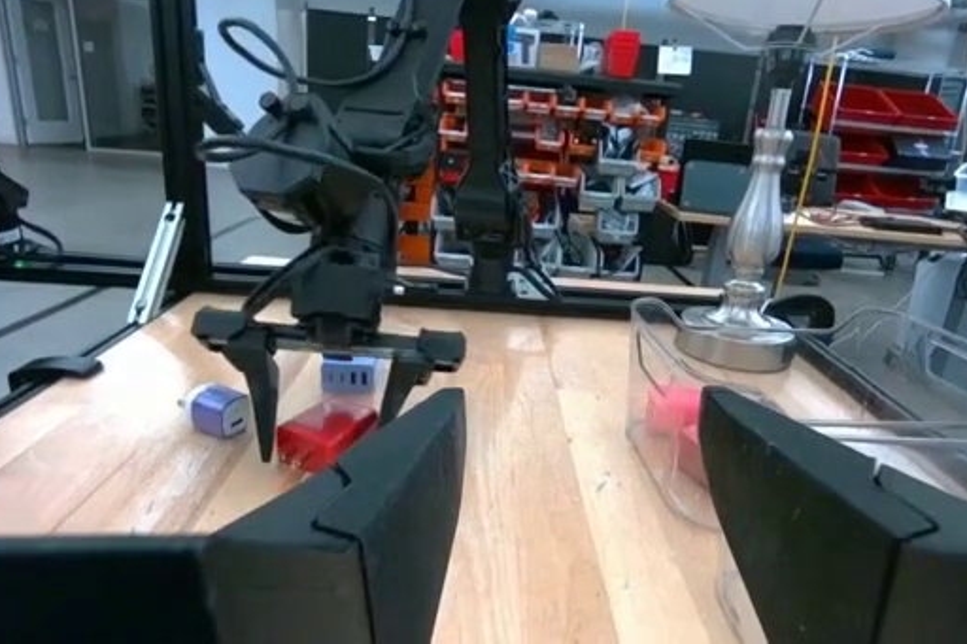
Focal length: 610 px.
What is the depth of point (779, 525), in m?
0.079
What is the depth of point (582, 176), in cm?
232.0
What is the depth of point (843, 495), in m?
0.066
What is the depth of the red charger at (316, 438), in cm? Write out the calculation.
Physical span ~ 6.9 cm
Endpoints: (279, 458), (371, 409)
Span in pixels = sqrt((371 - 279)**2 + (458 - 409)**2) = 104 px
Depth = focal length * physical span / span in pixels = 610 * 6.9 / 104 = 40.5 cm
